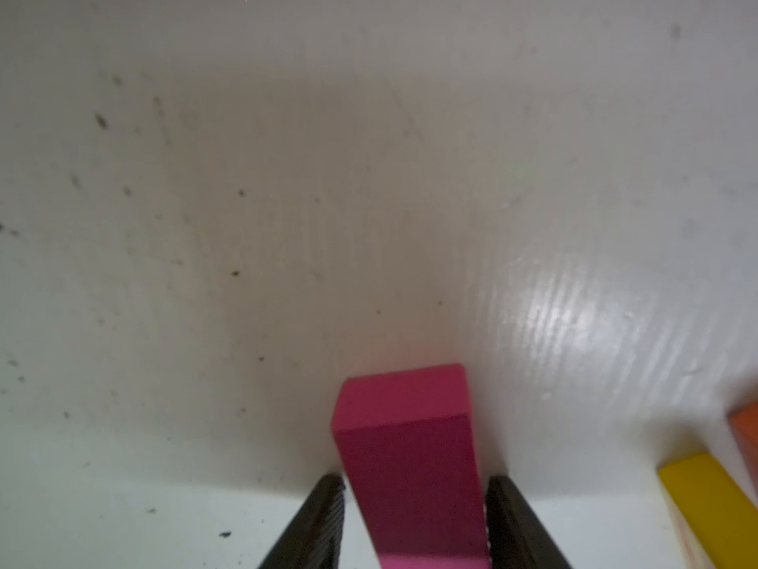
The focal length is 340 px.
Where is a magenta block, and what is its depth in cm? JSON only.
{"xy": [404, 420], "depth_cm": 6.8}
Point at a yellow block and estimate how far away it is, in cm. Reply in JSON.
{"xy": [731, 525], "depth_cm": 7.6}
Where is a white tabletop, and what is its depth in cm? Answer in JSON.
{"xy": [301, 211], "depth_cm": 6.1}
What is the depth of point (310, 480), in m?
0.094
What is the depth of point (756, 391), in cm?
7.9
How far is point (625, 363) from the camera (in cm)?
7.6
